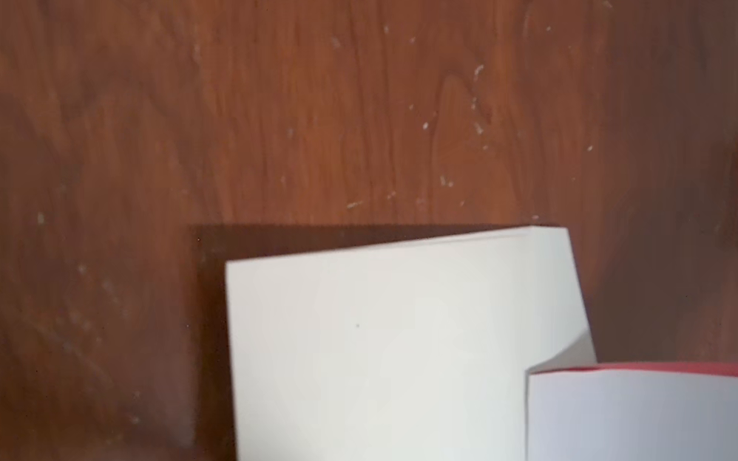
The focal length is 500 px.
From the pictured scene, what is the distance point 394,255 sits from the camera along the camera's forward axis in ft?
0.40

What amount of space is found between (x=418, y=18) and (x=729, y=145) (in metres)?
0.23

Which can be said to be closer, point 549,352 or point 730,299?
point 549,352

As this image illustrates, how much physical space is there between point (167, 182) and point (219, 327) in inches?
1.04

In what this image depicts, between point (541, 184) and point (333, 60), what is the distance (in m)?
0.09

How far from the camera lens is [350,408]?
110mm

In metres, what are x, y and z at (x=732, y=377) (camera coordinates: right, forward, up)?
(0.105, 0.162, -0.042)

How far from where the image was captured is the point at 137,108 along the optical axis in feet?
0.27

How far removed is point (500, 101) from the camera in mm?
154

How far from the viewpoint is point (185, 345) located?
0.280 feet

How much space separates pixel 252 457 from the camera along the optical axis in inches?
3.61

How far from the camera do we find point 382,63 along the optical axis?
122 mm

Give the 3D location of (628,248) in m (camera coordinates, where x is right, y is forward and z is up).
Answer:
(0.097, 0.215, -0.009)

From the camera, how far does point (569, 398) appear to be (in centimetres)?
16.7

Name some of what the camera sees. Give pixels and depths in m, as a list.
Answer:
- paper [379, 394]: 0.117 m

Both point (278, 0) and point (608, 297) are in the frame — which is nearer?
point (278, 0)

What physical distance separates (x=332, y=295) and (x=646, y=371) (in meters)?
0.11

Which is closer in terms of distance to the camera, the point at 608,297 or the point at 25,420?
the point at 25,420
